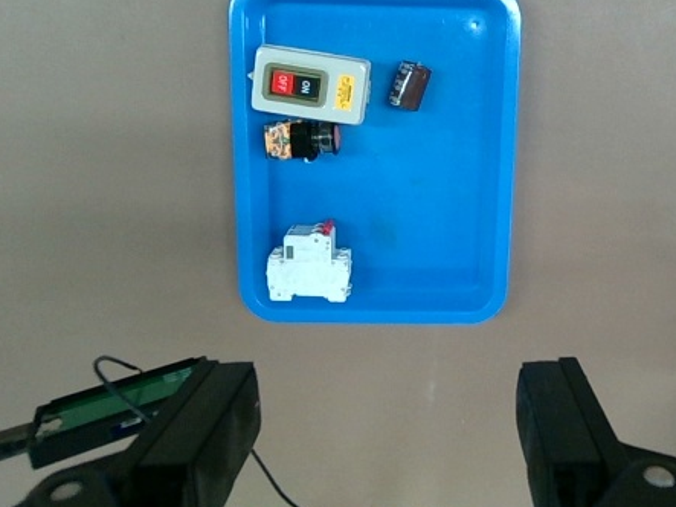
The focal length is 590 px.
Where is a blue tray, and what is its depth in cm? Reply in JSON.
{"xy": [415, 191], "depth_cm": 59.4}
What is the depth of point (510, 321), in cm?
62.6
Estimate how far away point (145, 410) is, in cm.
38.2
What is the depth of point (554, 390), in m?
0.155
